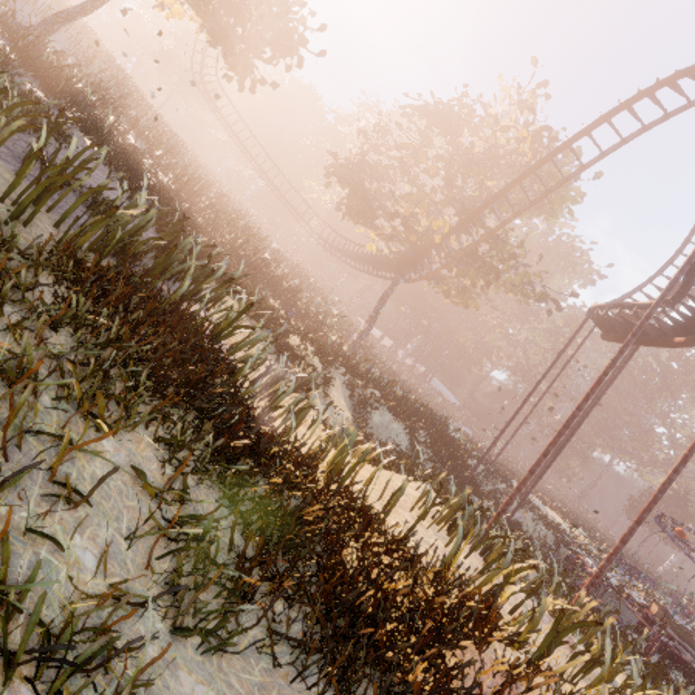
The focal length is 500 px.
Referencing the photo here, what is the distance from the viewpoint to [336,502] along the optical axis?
6.75m

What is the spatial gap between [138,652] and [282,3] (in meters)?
20.4

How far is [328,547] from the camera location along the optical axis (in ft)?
20.0

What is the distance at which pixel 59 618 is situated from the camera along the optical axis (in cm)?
227

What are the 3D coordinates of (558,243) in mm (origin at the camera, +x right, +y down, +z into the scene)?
(32057, -16594, 79156)

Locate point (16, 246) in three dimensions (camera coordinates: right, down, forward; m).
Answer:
(-3.06, -0.93, 4.18)

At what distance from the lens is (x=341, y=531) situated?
592 centimetres

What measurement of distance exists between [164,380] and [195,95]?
54621 millimetres

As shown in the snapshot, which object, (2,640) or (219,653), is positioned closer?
(2,640)

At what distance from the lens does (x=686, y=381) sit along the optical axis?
71383 mm

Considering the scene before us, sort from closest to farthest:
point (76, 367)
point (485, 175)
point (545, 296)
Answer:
1. point (76, 367)
2. point (485, 175)
3. point (545, 296)

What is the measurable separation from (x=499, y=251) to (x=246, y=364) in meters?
23.8

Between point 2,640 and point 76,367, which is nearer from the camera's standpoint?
point 2,640

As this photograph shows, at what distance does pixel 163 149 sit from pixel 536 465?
2915 centimetres

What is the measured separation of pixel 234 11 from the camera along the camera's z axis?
16.6m

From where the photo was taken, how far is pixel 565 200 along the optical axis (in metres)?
30.4

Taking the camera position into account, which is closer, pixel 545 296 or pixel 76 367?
pixel 76 367

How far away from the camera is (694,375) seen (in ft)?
228

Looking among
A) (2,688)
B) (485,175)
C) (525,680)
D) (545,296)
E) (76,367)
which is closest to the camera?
(2,688)

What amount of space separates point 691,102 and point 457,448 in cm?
1802

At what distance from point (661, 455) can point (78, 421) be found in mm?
85034

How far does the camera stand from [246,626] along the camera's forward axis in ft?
13.5

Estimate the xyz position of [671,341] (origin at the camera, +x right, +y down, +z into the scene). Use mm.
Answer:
(10462, -368, 17579)
